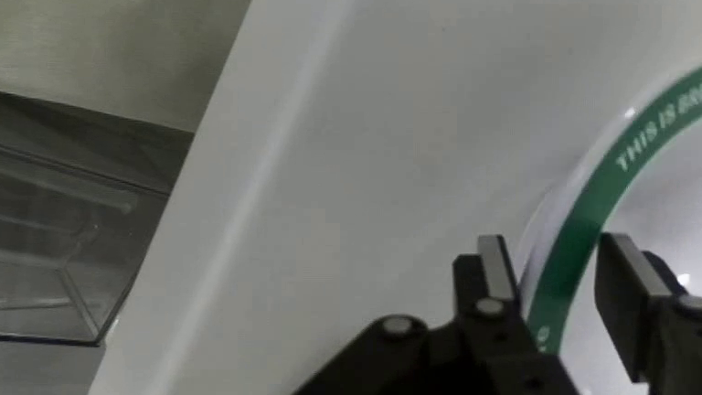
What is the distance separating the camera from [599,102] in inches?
7.71

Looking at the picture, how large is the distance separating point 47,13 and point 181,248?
0.15 meters

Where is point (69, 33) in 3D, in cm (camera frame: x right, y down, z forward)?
(-11.8, -7.0, 28.4)

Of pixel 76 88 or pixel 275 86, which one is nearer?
pixel 275 86

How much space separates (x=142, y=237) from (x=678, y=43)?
9.73 inches

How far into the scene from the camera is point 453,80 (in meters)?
0.16

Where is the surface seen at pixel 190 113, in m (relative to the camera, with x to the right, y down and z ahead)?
(-0.083, -0.044, 0.343)

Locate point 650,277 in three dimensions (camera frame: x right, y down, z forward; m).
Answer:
(0.067, 0.018, 0.132)

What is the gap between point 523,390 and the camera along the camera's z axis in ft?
0.30

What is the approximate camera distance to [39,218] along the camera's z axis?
0.28 meters

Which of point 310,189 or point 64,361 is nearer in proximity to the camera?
point 310,189

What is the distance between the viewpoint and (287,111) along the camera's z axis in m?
0.14

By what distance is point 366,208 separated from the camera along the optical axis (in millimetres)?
172

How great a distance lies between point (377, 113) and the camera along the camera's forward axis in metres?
0.15

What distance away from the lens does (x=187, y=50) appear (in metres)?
0.32

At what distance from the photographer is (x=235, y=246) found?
15.9 cm

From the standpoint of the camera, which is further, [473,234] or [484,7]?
[473,234]

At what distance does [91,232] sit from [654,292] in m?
0.25

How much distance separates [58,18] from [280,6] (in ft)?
0.56

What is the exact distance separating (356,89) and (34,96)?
20.3 centimetres

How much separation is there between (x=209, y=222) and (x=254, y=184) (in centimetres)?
2.1

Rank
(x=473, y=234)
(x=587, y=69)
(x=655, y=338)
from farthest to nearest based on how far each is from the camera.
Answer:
(x=473, y=234), (x=587, y=69), (x=655, y=338)

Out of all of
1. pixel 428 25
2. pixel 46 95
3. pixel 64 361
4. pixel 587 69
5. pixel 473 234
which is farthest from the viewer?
pixel 64 361
